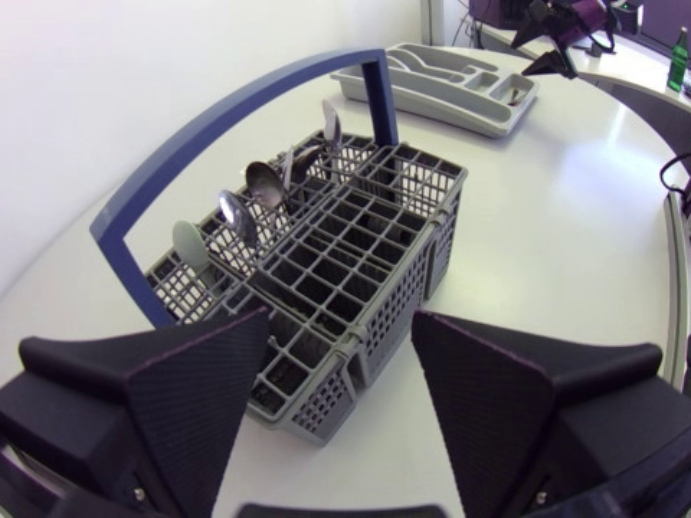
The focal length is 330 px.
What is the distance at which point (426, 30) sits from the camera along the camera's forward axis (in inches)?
31.96

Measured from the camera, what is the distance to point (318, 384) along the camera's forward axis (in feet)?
0.523

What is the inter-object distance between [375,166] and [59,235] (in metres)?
0.635

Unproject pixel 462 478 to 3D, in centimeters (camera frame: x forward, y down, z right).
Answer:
(7.1, 6.1, 3.2)

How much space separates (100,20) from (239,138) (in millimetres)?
389

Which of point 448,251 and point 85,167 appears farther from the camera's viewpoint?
point 85,167

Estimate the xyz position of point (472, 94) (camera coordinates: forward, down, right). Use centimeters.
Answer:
(48.2, -28.1, 22.3)

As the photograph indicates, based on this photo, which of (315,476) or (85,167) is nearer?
(315,476)

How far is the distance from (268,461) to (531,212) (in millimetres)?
383

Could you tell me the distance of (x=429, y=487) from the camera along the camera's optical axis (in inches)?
7.66

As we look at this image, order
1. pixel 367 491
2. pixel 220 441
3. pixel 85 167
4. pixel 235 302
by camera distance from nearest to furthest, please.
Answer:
1. pixel 220 441
2. pixel 235 302
3. pixel 367 491
4. pixel 85 167

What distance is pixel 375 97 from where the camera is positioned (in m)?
0.228

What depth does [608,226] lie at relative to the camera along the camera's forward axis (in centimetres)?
31.6

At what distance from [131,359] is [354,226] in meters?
0.167

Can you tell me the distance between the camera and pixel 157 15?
1.412ft

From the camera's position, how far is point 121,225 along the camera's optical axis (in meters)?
0.102

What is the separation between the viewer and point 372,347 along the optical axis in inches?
8.10

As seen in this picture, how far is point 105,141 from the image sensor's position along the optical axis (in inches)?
19.00

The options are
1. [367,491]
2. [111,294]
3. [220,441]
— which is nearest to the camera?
[220,441]

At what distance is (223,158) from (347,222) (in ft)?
1.309

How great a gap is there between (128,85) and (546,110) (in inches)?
32.65

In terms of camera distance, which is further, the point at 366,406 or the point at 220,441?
the point at 366,406

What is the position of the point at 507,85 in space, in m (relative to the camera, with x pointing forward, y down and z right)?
(0.546, -0.352, 0.339)
